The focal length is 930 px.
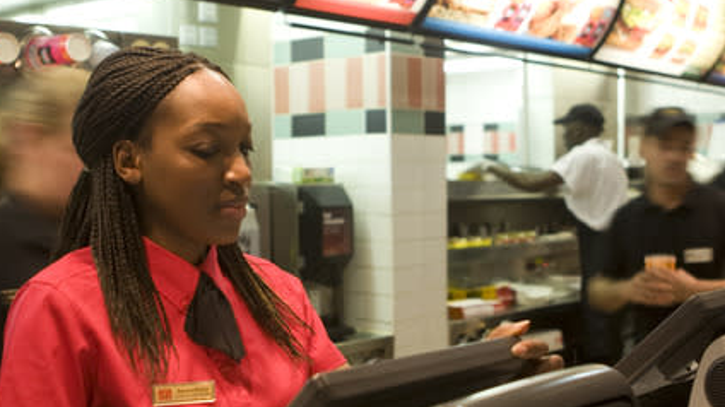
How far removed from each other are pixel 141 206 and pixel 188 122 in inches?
6.1

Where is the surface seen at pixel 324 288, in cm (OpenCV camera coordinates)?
(-18, 39, 426)

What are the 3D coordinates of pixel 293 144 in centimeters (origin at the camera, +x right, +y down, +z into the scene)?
(-36, -30, 481)

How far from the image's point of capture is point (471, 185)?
5.23 metres

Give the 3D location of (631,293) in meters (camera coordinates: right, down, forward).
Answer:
(0.99, 0.33, 3.44)

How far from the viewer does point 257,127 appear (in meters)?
4.49

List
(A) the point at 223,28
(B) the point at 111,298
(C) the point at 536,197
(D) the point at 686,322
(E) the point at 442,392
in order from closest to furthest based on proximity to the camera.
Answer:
1. (E) the point at 442,392
2. (B) the point at 111,298
3. (D) the point at 686,322
4. (A) the point at 223,28
5. (C) the point at 536,197

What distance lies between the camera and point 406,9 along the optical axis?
13.4ft

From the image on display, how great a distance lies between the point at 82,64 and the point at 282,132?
2.00 meters

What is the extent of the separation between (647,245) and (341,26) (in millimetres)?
1635

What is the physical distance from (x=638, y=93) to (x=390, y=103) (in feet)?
17.4

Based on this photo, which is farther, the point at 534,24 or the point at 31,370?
the point at 534,24

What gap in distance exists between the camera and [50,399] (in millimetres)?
1097

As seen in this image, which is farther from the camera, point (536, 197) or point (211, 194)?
point (536, 197)

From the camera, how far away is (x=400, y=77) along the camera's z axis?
14.4ft

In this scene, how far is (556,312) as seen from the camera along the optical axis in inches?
221

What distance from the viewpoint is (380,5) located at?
397 cm

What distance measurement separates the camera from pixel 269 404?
4.21 feet

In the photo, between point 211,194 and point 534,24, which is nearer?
point 211,194

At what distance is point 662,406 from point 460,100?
292 inches

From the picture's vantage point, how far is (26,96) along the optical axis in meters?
2.10

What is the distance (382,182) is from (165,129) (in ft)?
10.2

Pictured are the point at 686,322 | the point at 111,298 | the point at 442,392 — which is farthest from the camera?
the point at 686,322
